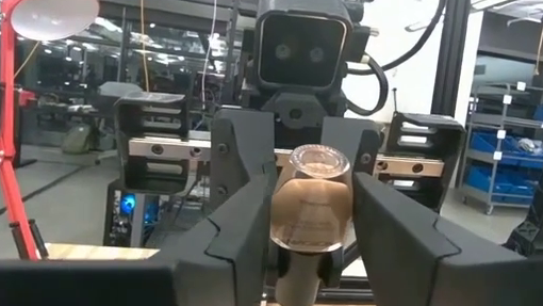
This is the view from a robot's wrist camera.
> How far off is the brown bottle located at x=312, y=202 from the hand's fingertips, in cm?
1.2 cm
